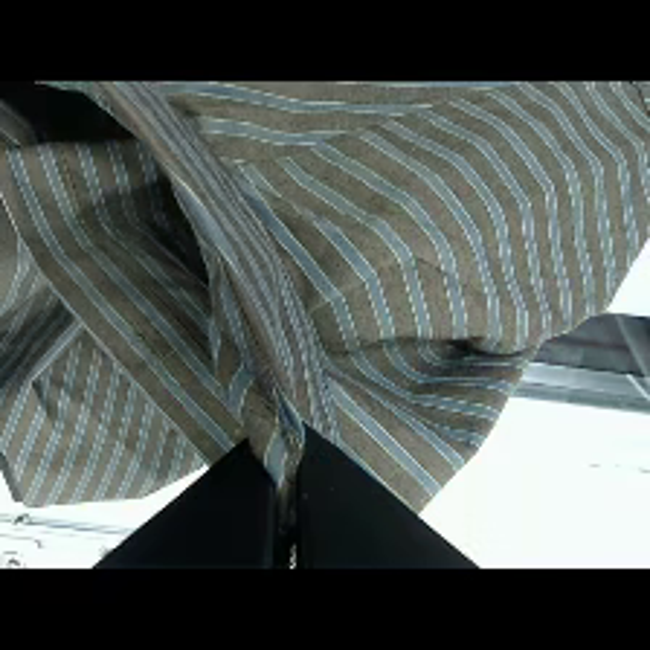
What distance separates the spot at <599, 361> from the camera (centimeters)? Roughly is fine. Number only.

37

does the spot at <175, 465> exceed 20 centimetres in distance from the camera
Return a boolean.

True

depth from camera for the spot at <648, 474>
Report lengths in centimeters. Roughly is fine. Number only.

41

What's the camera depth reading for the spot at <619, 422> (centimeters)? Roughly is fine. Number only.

39

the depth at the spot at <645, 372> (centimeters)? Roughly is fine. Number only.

38

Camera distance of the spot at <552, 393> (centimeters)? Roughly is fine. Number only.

38

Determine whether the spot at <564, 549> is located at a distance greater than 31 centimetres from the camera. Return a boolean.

True

